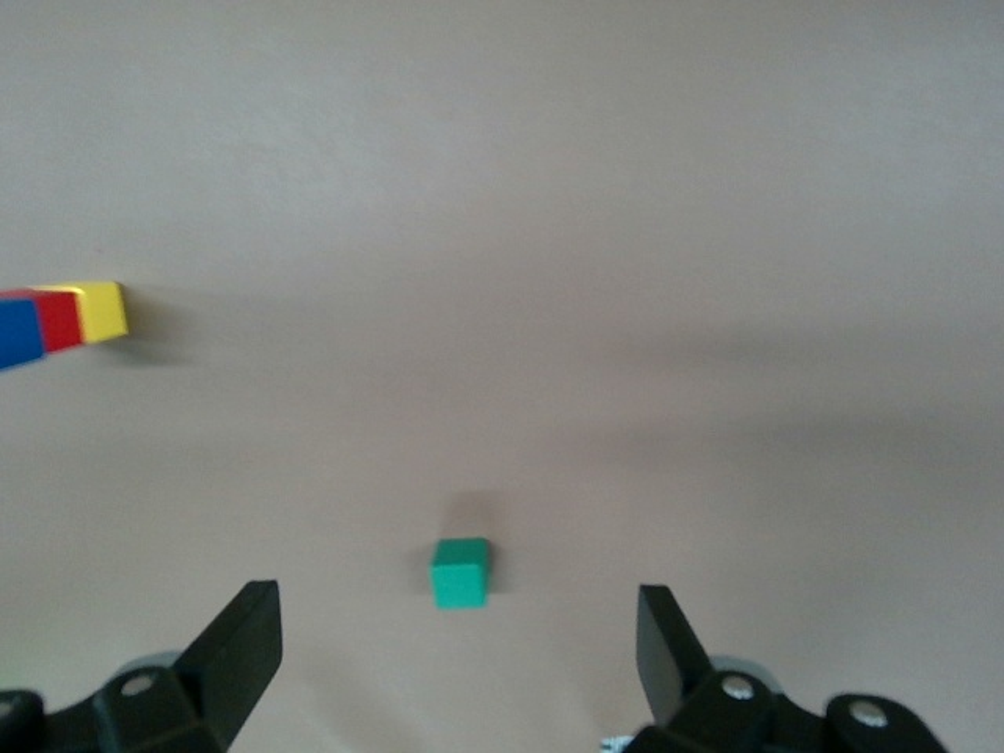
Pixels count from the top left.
**Question:** I'm trying to figure out the layout here. Is the yellow block at (99, 297) on the left or the right of the green cube at (458, 571) in the photo?
**Answer:** left

**Question:** Judging by the photo, is the green cube at (458, 571) more to the left or more to the right than the red block at (57, 306)?
**Answer:** right

**Question:** Reply with right or left: which side of the green cube at (458, 571) is the blue block at (22, 345) on in the image?
**Answer:** left

**Question:** Is the green cube at (458, 571) wider than a width of 120 mm? Answer yes or no.
**Answer:** no

**Question:** The green cube at (458, 571) remains still. In the picture, must the yellow block at (99, 297) travel down or up to get to it?
**Answer:** down

**Question:** Down or up: in the picture, where is the green cube at (458, 571) compared with the blue block at (22, 345)?
**Answer:** down

